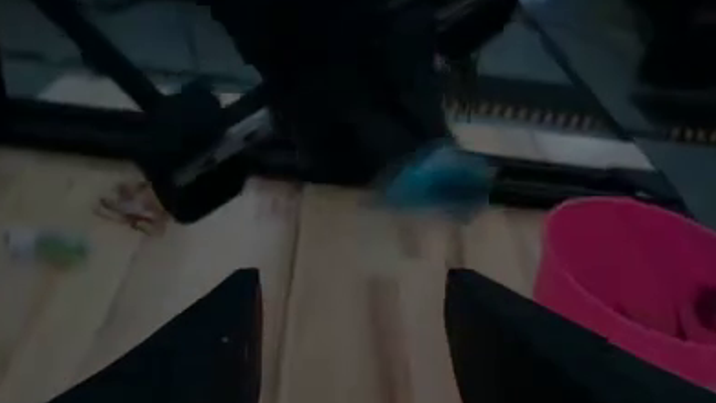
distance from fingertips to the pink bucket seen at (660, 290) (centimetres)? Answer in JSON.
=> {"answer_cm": 42.5}
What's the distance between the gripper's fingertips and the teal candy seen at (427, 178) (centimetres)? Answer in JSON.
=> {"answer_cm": 10.9}
